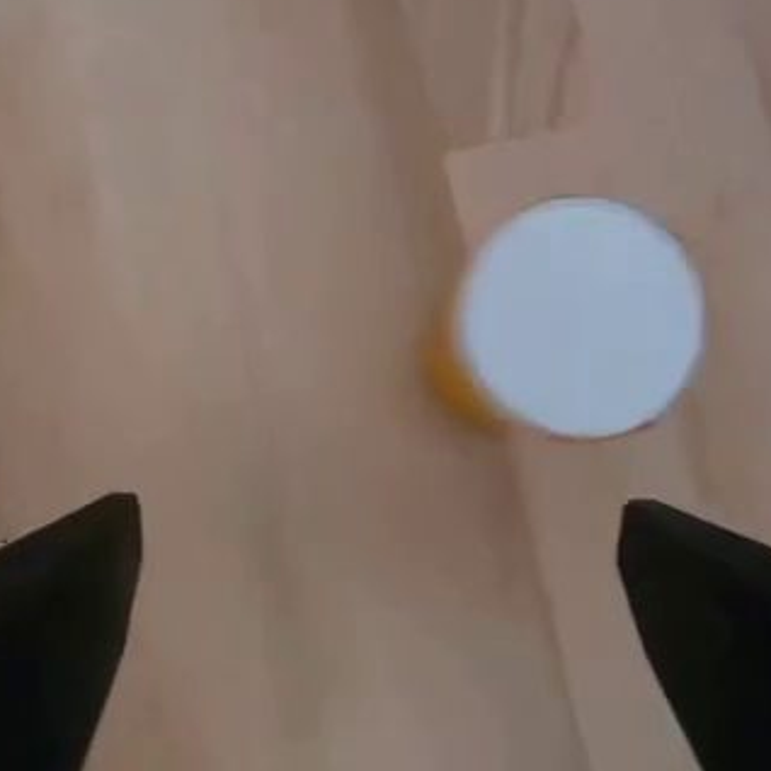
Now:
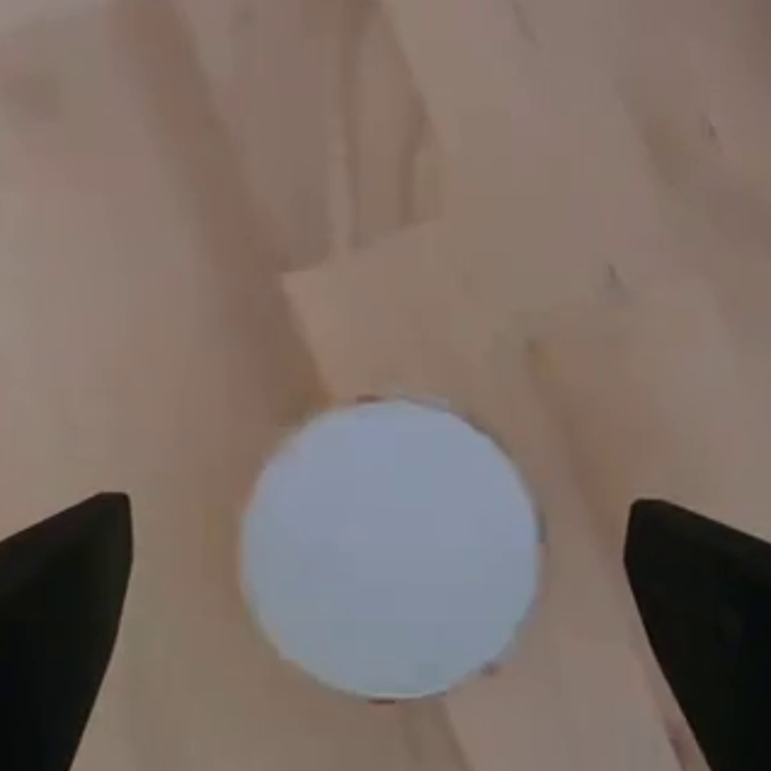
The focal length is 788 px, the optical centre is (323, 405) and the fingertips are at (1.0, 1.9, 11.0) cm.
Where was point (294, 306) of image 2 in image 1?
[452, 181]
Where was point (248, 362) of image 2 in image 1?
[406, 224]
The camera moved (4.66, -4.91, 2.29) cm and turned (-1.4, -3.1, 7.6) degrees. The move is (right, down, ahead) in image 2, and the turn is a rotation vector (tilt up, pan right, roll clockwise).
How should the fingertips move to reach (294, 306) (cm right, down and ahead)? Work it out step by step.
Same point in image 1: (452, 181)
Lens distortion: small
With the camera's turn undone = (452, 181) rotated by (1.4, 3.1, -7.6) degrees = (465, 140)
Shift in x = 465 - 294 = 171 px
Pixels from centre = 465 - 323 = 142 px
Depth = (focal length * move right - pixels from centre * move ahead) / shift = (788 * 4.66 - 142 * 2.29) / 171 = (3672.08 - 325.18) / 171 = 3346.9 / 171 = 19.6 cm
Right of the camera = (x - centre x) * depth / focal length = (294 - 323) * 19.6 / 788 = -0.7 cm
Down from the camera = (y - centre y) * depth / focal length = (306 - 405) * 19.6 / 788 = -2.5 cm
From the fingertips = (right, down, depth) - fingertips = (-0.7, -2.5, 19.6) - (1.0, 1.9, 11.0) = (-1.7, -4.4, 8.6) cm
If I closed now, would that point be between the fingertips? no
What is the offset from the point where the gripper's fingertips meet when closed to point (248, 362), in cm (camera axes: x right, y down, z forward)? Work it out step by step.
Same point in image 1: (406, 224)
Lens distortion: small
With the camera's turn undone = (406, 224) rotated by (1.4, 3.1, -7.6) degrees = (424, 190)
Shift in x = 424 - 248 = 176 px
Pixels from centre = 424 - 323 = 101 px
Depth = (focal length * move right - pixels from centre * move ahead) / shift = (788 * 4.66 - 101 * 2.29) / 176 = (3672.08 - 231.29) / 176 = 3440.79 / 176 = 19.5 cm
Right of the camera = (x - centre x) * depth / focal length = (248 - 323) * 19.5 / 788 = -1.9 cm
Down from the camera = (y - centre y) * depth / focal length = (362 - 405) * 19.5 / 788 = -1.1 cm
From the fingertips = (right, down, depth) - fingertips = (-1.9, -1.1, 19.5) - (1.0, 1.9, 11.0) = (-2.9, -3.0, 8.5) cm
If I closed now, would that point be between the fingertips? no
